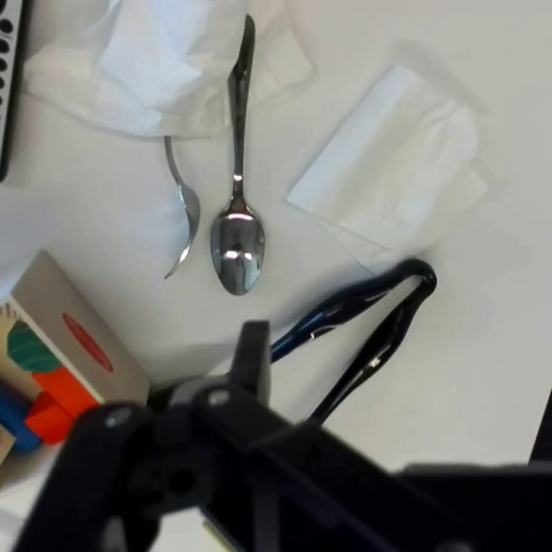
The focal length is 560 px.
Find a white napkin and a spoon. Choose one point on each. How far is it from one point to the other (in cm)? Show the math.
White napkin: pixel (389, 185), depth ≈ 38.7 cm
Spoon: pixel (236, 228), depth ≈ 37.2 cm
Offset in the image plane ≈ 10.8 cm
Depth offset = 38.7 − 37.2 = 1.5 cm
Distance = √(offset in the image plane² + depth offset²) = √(10.8² + 1.5²) = 10.9 cm
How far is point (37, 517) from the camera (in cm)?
8.3
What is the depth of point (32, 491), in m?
0.480
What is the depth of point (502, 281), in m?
0.440
